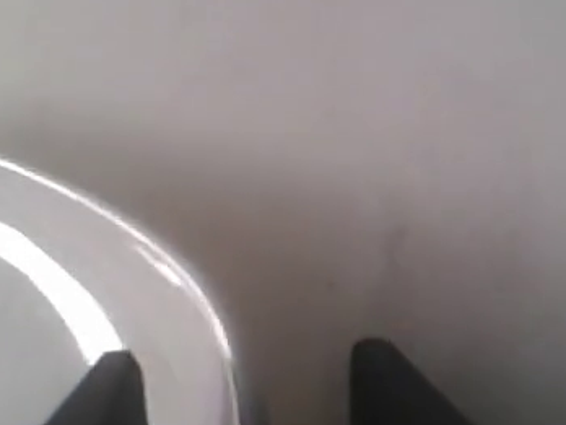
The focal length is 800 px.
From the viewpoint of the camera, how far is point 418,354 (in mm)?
129

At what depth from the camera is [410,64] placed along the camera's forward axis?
0.147m

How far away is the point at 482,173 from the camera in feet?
0.434

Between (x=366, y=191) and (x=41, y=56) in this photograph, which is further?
(x=41, y=56)

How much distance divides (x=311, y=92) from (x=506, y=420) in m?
0.072

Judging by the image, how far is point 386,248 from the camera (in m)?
0.138

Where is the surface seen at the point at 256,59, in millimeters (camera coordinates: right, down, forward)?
(-6, -32, 169)

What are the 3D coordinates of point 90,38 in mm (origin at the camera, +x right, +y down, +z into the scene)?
(-49, -44, 203)

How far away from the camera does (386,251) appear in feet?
0.453

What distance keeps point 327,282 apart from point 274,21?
0.197 ft

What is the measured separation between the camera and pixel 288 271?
14.7 centimetres

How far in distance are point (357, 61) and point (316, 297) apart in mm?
46

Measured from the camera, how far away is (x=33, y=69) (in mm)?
212

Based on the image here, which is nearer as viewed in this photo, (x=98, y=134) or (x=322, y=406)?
(x=322, y=406)

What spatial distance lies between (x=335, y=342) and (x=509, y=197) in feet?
0.122

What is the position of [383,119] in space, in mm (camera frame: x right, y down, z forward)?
(18, -17, 146)

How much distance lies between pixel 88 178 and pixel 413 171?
0.270 ft

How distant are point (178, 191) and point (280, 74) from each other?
32 mm

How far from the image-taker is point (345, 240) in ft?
0.470

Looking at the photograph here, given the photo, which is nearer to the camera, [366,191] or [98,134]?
[366,191]

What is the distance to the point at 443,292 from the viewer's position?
0.130 m
